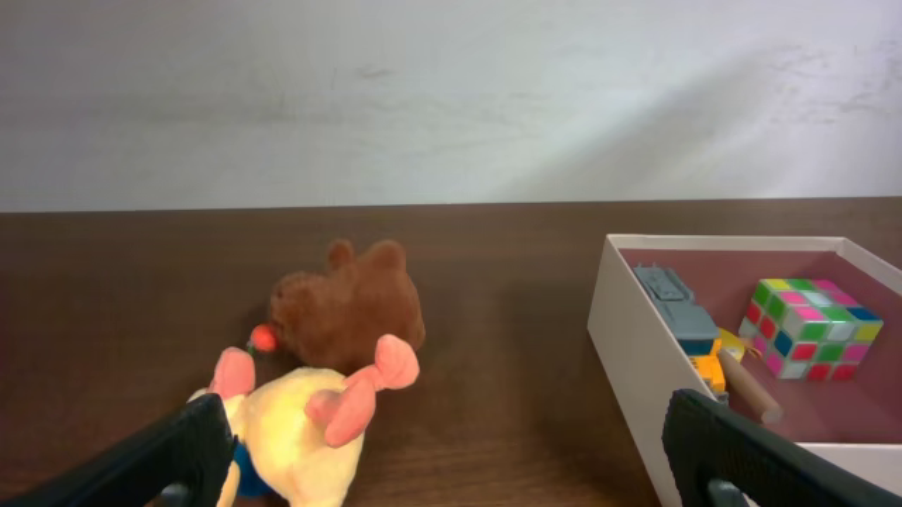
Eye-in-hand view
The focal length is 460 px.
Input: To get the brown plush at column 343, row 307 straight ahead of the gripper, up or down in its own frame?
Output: It's down in the gripper's frame.
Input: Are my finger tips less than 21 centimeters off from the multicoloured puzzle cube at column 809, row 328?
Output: No
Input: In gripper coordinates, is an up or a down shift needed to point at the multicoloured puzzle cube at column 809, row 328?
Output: Go down.
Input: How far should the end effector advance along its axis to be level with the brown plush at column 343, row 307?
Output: 203 millimeters more.
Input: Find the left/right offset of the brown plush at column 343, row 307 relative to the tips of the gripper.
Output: Close to 77 millimeters left.
